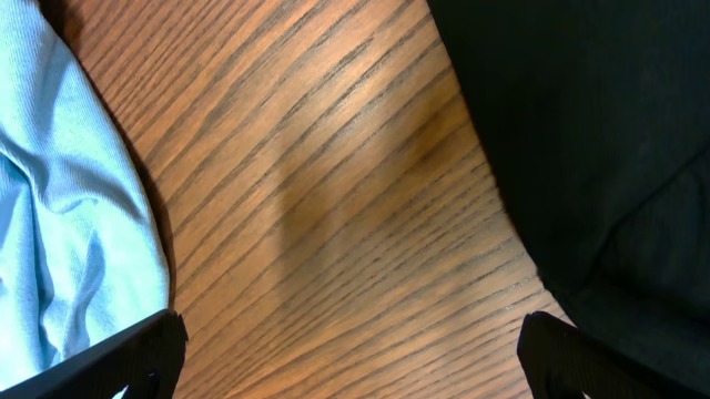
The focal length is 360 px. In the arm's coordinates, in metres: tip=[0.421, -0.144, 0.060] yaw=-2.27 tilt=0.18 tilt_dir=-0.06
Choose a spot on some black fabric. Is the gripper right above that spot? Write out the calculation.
Black fabric: at (582, 71)
Going straight down, the gripper lands at: (368, 235)
Gap right in the picture ≈ 0.075 m
Gap up in the picture ≈ 0.069 m
Picture right, in the arm's axes = (cos(yaw), sin(yaw)) = (cos(-2.27), sin(-2.27)) = (-0.644, -0.765)
Picture up, in the arm's axes = (-sin(yaw), cos(yaw)) = (0.765, -0.644)
Move = gap right · picture right + gap up · picture up = 0.075 · (-0.644, -0.765) + 0.069 · (0.765, -0.644) = (0.004, -0.102) m
Target = tip + move = (0.421, -0.144) + (0.004, -0.102) = (0.425, -0.246) m
Length of the move = √(0.004² + (-0.102)²) = 0.102 m
Lined up (within 0.02 m)? 0.102 ≥ 0.02, so no
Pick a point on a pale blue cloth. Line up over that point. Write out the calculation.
Pale blue cloth: at (82, 259)
Going straight down, the gripper lands at: (368, 235)
Gap right in the picture ≈ -0.146 m
Gap up in the picture ≈ -0.022 m
Picture right, in the arm's axes = (cos(yaw), sin(yaw)) = (cos(-2.27), sin(-2.27)) = (-0.644, -0.765)
Picture up, in the arm's axes = (-sin(yaw), cos(yaw)) = (0.765, -0.644)
Move = gap right · picture right + gap up · picture up = -0.146 · (-0.644, -0.765) + (-0.022) · (0.765, -0.644) = (0.077, 0.126) m
Target = tip + move = (0.421, -0.144) + (0.077, 0.126) = (0.498, -0.018) m
Length of the move = √(0.077² + 0.126²) = 0.148 m
Lined up before the move (within 0.02 m)? 0.148 ≥ 0.02, so no
